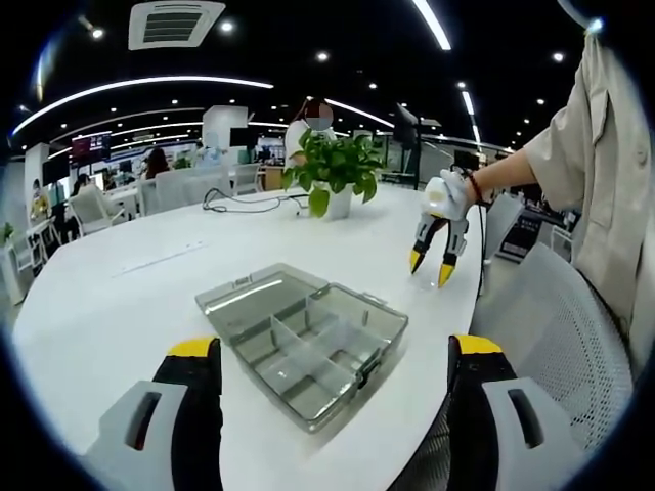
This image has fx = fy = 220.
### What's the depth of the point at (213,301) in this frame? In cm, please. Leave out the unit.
25.6

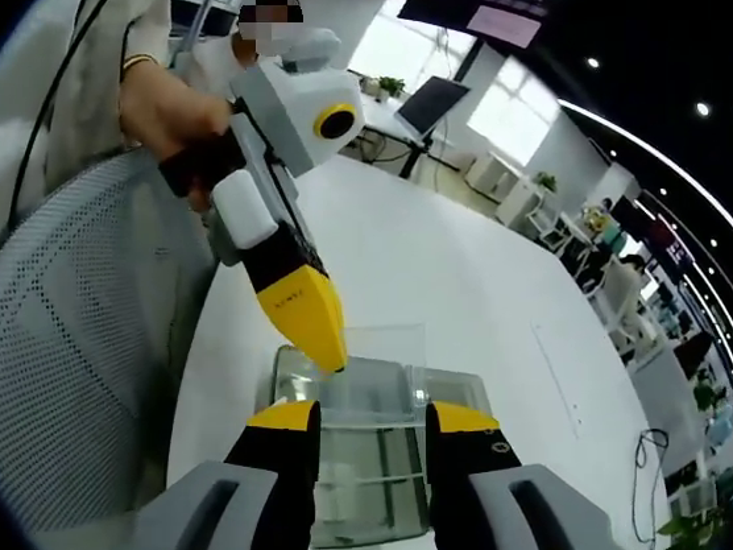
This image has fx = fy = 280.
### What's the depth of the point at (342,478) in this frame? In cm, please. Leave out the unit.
19.0

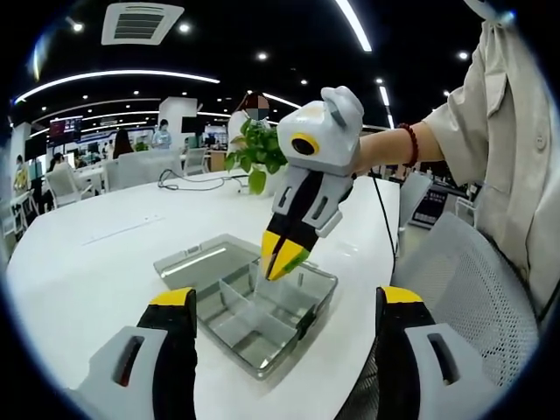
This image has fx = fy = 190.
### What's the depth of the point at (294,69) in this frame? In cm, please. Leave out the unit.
342.5

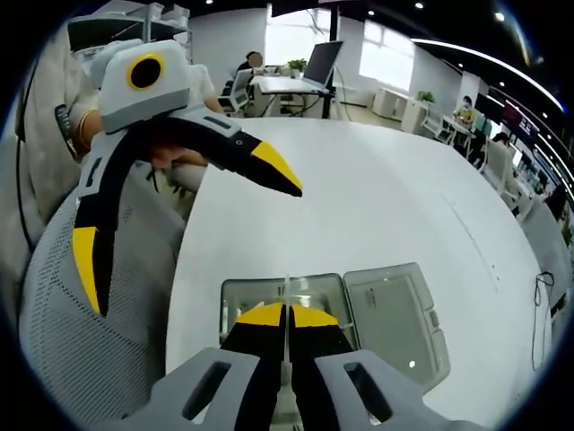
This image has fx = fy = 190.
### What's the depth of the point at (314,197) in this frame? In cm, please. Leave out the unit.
32.3

